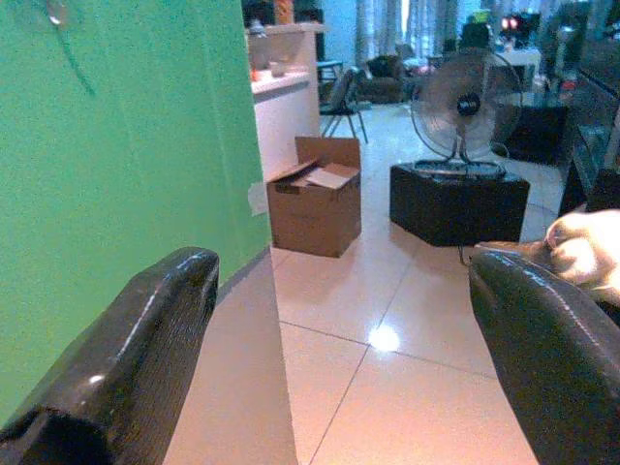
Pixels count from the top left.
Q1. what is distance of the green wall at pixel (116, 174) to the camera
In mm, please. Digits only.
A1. 331

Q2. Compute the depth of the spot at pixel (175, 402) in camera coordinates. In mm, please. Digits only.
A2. 78

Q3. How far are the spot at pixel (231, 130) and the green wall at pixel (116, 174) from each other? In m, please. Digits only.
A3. 0.162

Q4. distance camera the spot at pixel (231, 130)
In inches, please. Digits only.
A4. 18.1

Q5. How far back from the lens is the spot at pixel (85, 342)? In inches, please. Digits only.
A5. 2.5

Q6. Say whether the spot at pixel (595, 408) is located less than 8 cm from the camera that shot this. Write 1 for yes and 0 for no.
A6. 1

